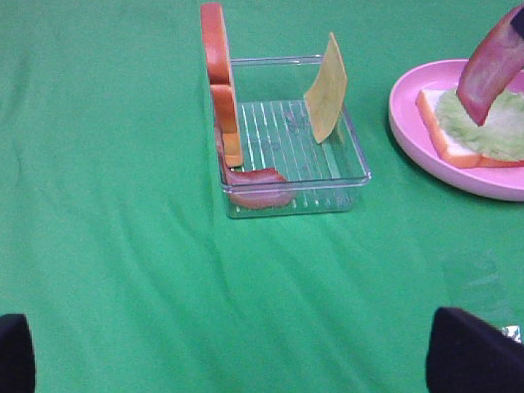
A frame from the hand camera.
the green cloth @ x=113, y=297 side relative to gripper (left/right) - Left.
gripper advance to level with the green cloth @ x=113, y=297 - 0.254 metres.
